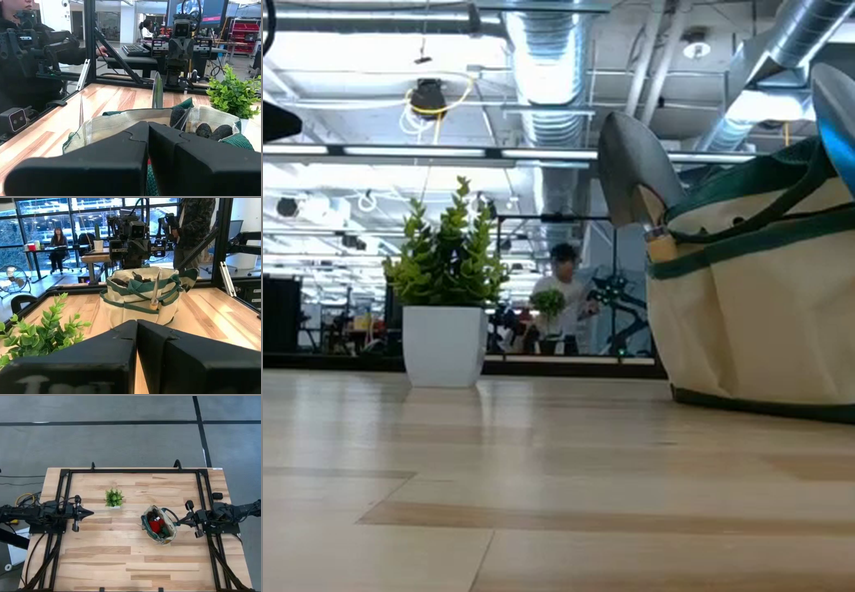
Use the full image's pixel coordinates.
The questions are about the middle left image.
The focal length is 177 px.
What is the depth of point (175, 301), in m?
0.424
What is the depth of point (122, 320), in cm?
40.3
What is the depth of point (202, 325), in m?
0.474
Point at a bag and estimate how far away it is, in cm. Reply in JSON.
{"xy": [143, 297], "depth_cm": 36.8}
